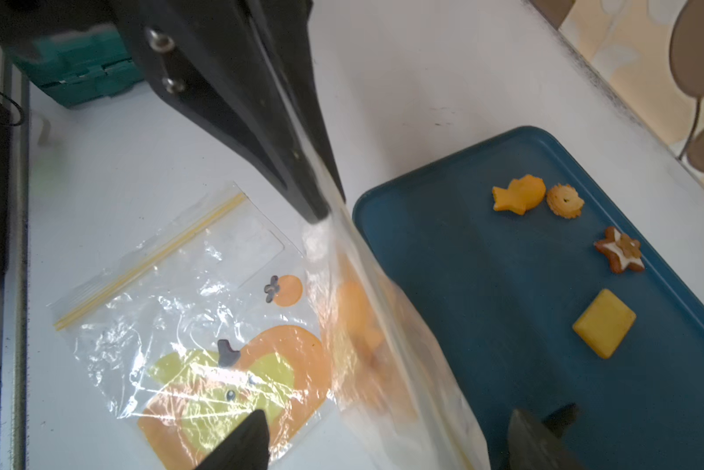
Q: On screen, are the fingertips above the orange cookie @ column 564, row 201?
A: no
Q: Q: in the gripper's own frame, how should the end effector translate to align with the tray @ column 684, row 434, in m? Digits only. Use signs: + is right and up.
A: [0.249, -0.144]
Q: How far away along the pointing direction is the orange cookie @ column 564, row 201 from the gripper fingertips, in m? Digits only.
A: 0.256
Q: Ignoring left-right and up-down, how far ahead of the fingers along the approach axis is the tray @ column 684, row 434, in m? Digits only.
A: 0.100
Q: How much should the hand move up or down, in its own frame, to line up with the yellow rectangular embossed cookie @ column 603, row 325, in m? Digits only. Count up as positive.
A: -0.083
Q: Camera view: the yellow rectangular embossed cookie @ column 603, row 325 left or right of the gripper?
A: right
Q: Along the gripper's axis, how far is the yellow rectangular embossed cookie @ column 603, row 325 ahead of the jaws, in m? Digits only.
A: 0.156
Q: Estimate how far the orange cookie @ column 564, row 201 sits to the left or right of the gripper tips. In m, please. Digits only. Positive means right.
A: 0.194
